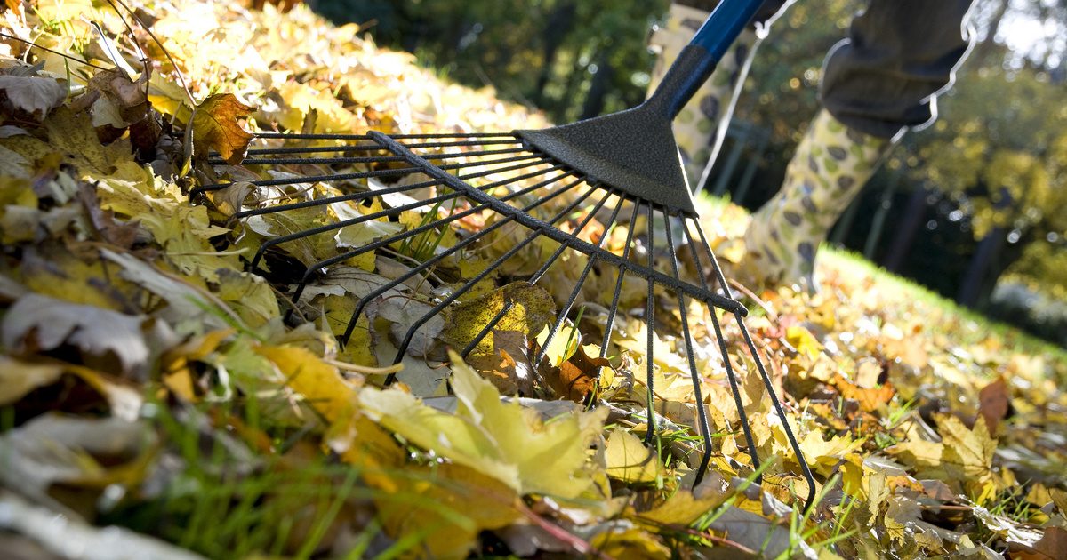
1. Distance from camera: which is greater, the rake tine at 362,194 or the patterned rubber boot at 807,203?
the patterned rubber boot
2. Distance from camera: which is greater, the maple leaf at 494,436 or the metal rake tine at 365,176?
the metal rake tine
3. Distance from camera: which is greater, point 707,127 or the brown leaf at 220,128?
point 707,127
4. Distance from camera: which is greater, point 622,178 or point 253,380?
point 622,178
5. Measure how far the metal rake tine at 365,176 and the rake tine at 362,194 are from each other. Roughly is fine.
2 centimeters
